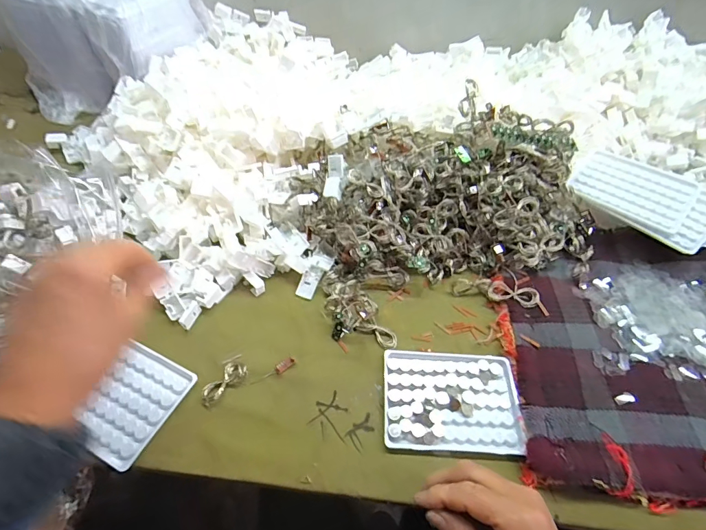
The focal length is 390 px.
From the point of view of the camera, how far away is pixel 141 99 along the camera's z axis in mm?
517

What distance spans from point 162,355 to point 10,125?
0.503 metres

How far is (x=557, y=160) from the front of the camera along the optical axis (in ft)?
1.553

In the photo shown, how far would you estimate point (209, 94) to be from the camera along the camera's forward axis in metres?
0.472

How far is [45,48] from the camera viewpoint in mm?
574

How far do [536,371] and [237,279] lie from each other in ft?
1.082

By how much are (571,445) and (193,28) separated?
735 mm

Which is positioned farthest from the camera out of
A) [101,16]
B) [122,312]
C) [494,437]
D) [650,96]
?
[650,96]

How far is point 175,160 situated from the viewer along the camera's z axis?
1.500 feet

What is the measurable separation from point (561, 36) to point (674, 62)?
0.170 m

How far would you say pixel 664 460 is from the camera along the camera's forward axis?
13.59 inches

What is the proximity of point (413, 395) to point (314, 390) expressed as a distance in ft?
0.314

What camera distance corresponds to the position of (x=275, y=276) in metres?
0.458

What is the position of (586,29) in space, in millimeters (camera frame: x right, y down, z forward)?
(351, -354, 589)

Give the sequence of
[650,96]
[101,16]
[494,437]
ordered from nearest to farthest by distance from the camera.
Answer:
[494,437] → [101,16] → [650,96]

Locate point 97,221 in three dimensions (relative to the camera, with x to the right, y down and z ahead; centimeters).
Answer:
(-28.8, -4.9, 44.1)

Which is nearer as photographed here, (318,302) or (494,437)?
(494,437)

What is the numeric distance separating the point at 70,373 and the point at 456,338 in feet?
1.117

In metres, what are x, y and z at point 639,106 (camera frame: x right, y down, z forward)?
(0.428, -0.238, 0.587)

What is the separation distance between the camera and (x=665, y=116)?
56.9 centimetres

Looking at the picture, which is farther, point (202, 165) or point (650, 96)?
point (650, 96)

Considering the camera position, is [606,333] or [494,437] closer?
[494,437]

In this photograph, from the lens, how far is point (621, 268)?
0.468 metres
